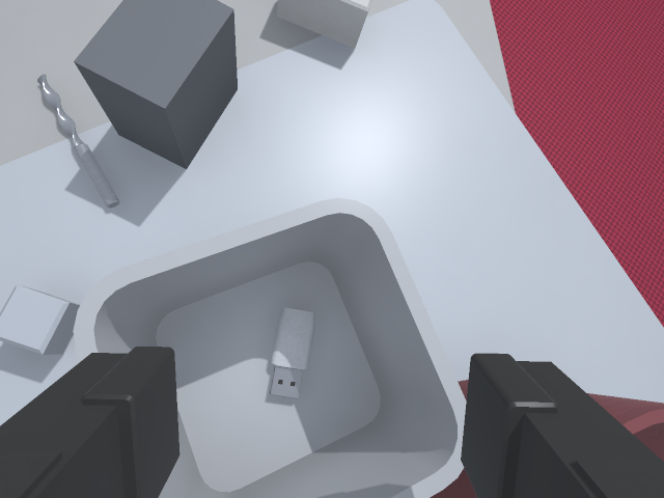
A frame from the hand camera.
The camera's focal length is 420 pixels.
Need depth of the bin located at column 351, row 387 from the camera. Measure in centimetres. Number only. 19.0
I'm wondering how far the cube located at column 37, row 321 is from the block located at column 164, row 73. Measure in centimetres. Number only. 10.3
Report the depth value at point column 439, row 111. Measure in centimetres. Number only. 23.6
Work out which of the cube located at column 37, row 321 and point column 395, row 283 is closer to the camera. point column 395, row 283
Less than 7 cm from the camera: is that where the block located at column 164, row 73 is? no
which is nearer, point column 39, row 221 or point column 500, row 114 point column 39, row 221
